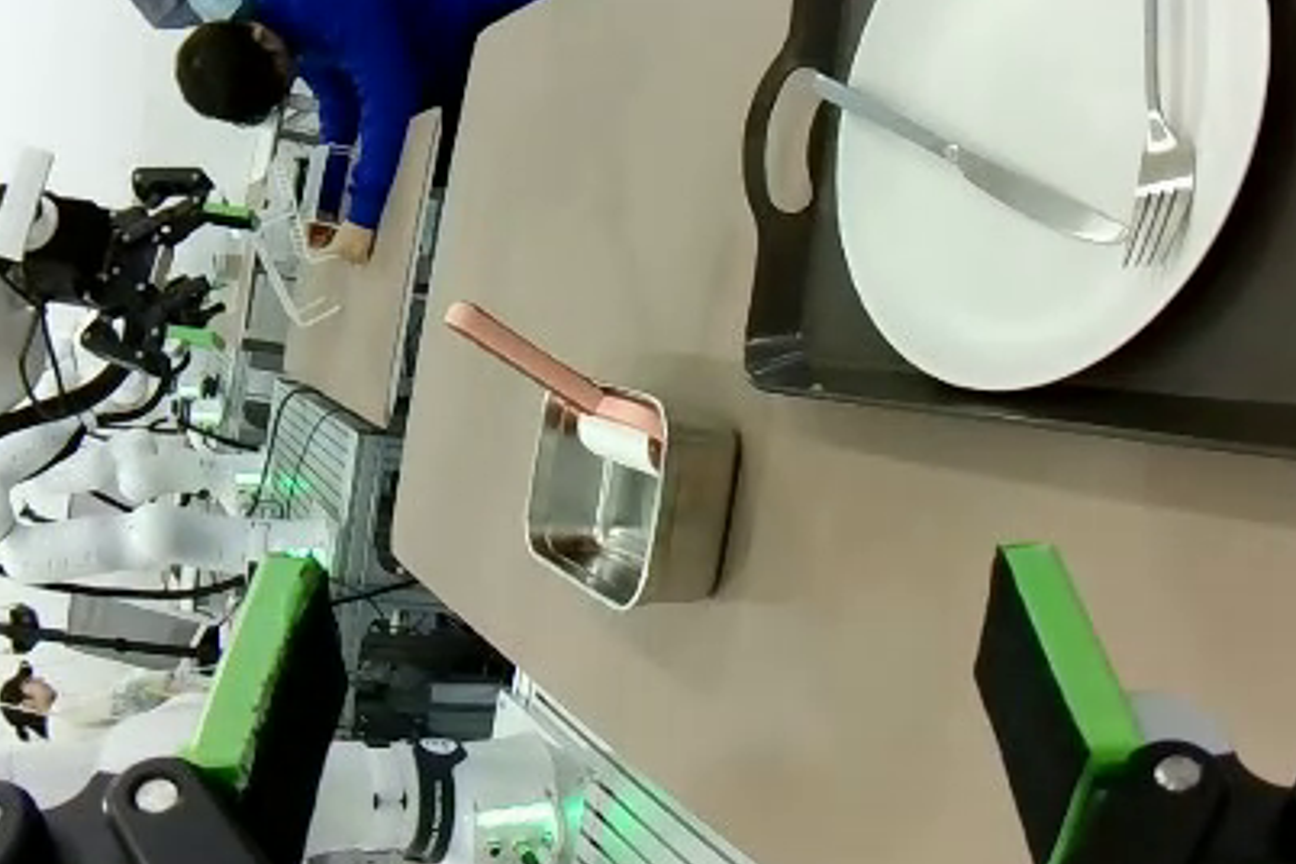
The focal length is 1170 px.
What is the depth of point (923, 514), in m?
0.536
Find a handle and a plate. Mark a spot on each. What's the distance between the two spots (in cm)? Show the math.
Handle: at (462, 314), depth ≈ 67.3 cm
Plate: at (997, 40), depth ≈ 53.3 cm
Gap across the image ≈ 30.8 cm
Depth gap = 67.3 - 53.3 = 14.0 cm
Distance = √(gap across the image² + depth gap²) = √(30.8² + 14.0²) = 33.8 cm
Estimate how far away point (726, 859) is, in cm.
85.3
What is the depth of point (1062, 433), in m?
0.475
